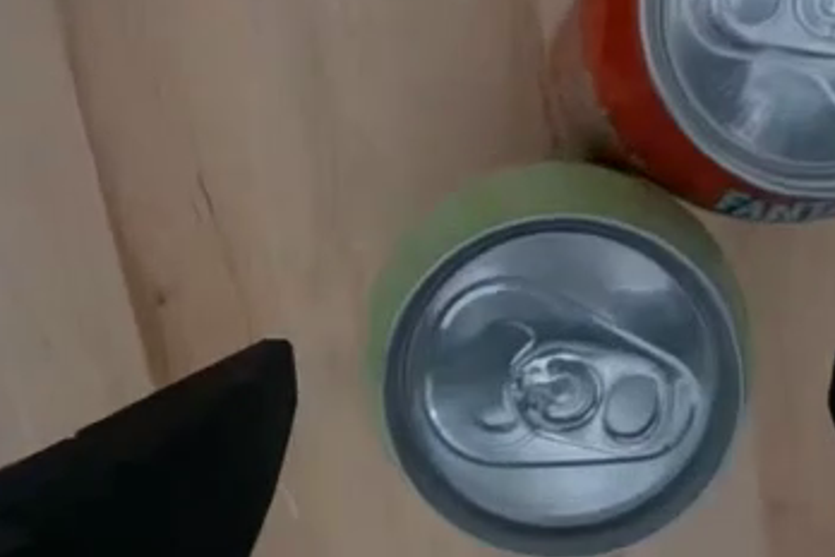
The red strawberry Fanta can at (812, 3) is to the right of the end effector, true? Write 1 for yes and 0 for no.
1
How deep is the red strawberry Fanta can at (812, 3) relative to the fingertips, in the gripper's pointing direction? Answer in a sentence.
Measured along the approach axis, the fingertips are short of the red strawberry Fanta can at (812, 3) by 0.015 m.
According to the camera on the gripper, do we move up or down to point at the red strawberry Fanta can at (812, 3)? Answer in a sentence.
In the camera picture, the vertical way to aim at the red strawberry Fanta can at (812, 3) is up.
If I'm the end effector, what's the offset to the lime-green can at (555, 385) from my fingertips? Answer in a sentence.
To touch the lime-green can at (555, 385), the robot must shift its gripper 0.002 m to the left, 0.003 m down and 0.004 m forward.
